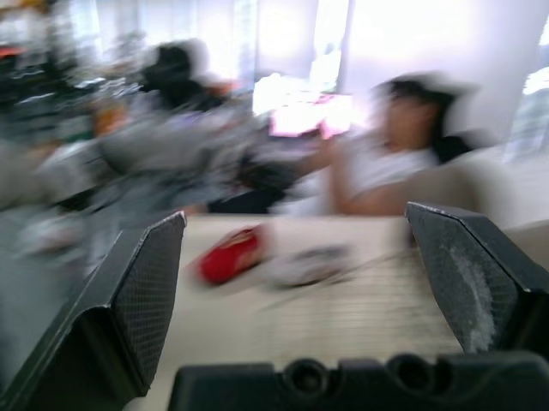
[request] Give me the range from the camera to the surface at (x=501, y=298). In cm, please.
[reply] approx. 6 cm
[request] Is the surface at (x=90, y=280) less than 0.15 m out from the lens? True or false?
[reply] true
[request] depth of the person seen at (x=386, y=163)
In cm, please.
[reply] approx. 102 cm
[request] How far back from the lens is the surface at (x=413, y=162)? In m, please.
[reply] approx. 1.00 m
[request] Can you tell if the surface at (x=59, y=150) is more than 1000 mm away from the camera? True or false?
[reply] false
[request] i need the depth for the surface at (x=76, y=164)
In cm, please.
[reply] approx. 42 cm
